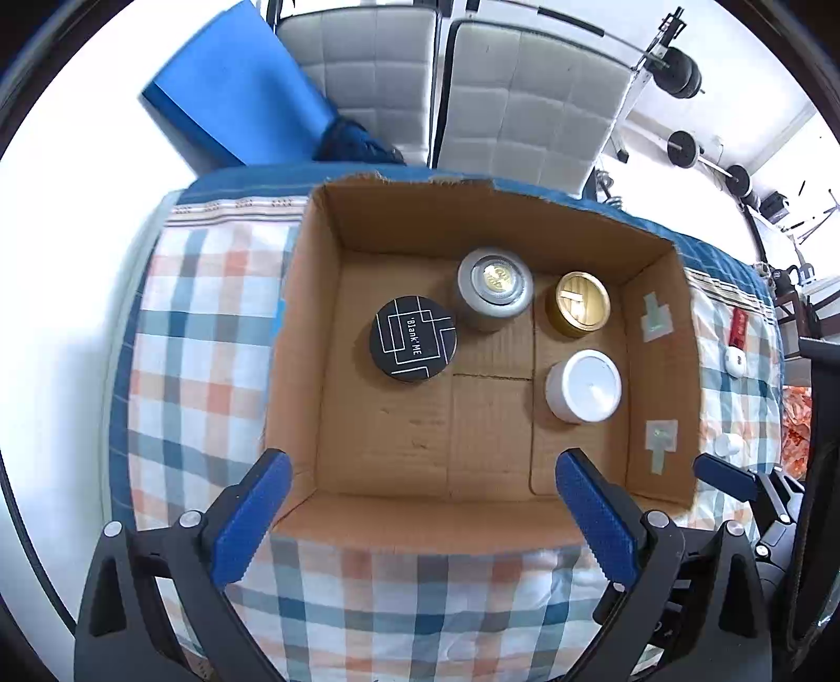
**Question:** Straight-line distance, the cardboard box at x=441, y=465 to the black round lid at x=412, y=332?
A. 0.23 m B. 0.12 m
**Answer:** B

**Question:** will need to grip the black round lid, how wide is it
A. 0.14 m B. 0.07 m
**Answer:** B

